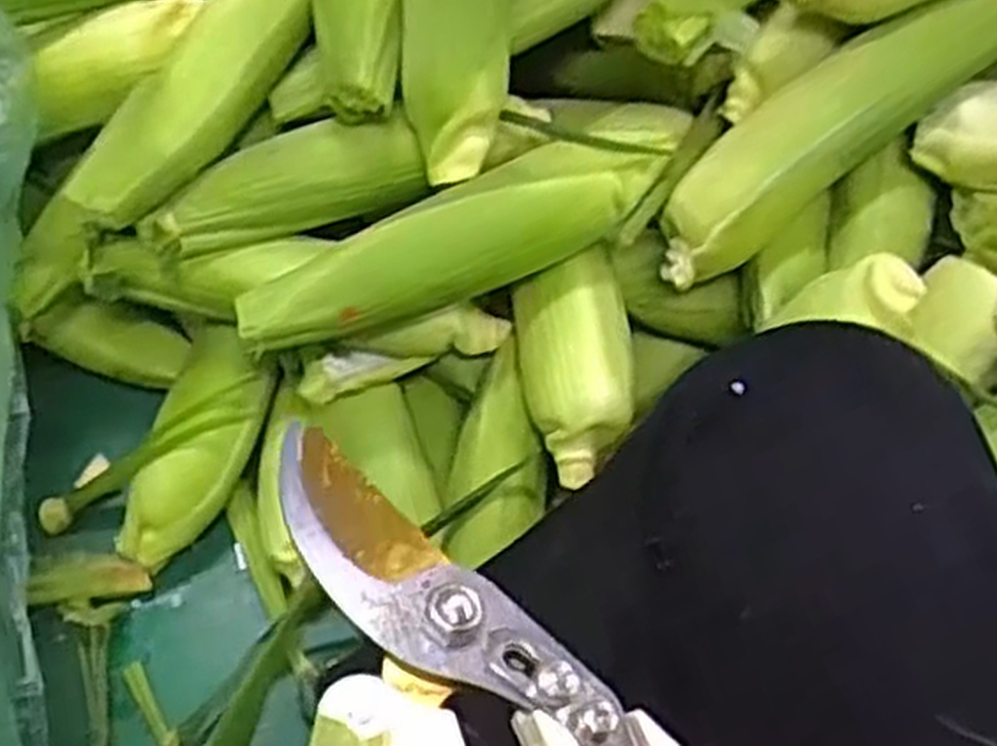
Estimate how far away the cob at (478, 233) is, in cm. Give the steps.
Endpoints: (247, 343), (655, 155)
True size ≈ 23.3 cm
Size in pixels = √((655 − 247)² + (343 − 155)²) = 449 px
Focal length ≈ 1130 px
Depth = focal length × true size ÷ size in pixels = 1130 × 23.3 ÷ 449 = 58.6 cm
